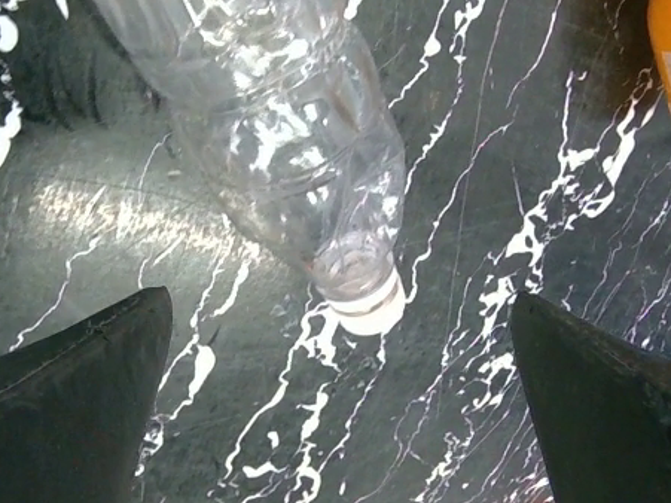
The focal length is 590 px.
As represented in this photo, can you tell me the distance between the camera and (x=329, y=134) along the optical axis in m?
0.164

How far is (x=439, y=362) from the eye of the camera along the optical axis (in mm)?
322

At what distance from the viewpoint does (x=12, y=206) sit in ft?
0.636

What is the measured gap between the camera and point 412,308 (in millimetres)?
294

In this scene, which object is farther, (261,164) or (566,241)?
(566,241)

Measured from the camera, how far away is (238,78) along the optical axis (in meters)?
0.146

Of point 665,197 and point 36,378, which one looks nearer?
point 36,378

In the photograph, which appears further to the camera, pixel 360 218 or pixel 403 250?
pixel 403 250

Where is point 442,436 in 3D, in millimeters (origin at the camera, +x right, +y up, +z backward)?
(65, -113, -357)

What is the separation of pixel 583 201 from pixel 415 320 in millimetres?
112

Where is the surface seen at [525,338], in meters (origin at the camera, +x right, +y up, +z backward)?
(0.046, -0.021, -0.140)

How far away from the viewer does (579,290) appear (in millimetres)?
346

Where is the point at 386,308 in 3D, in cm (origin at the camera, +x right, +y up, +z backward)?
(2.0, -2.2, -22.8)

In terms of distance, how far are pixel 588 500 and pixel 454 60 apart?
0.593 feet

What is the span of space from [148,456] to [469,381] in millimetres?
181

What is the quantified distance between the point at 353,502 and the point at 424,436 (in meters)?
0.058

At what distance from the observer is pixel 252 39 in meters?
0.142

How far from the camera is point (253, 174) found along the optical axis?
16.5 centimetres

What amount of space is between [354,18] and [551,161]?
0.131 meters

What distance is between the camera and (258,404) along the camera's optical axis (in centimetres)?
28.1

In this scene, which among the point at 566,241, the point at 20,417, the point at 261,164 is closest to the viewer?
the point at 20,417

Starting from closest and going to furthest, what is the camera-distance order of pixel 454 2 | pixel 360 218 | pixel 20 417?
1. pixel 20 417
2. pixel 360 218
3. pixel 454 2

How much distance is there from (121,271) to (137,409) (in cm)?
10.2
